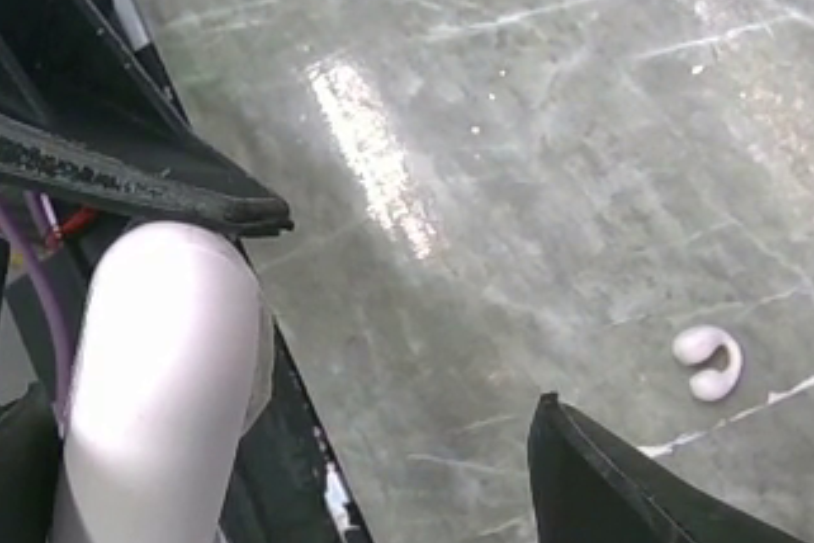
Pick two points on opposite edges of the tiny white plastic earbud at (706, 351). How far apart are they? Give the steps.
True span ~ 2.8 cm
Endpoints: (694, 325), (727, 394)
Apparent span = sqrt((727 - 694)**2 + (394 - 325)**2) = 76 px
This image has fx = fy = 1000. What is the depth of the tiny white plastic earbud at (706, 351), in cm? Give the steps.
Depth = focal length * true span / apparent span = 1000 * 2.8 / 76 = 36.8 cm
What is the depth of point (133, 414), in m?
0.135
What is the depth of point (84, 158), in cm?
14.3
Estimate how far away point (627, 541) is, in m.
0.101
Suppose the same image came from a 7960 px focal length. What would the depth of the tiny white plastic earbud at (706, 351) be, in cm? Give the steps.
Depth = focal length * true span / apparent span = 7960 * 2.8 / 76 = 293.3 cm
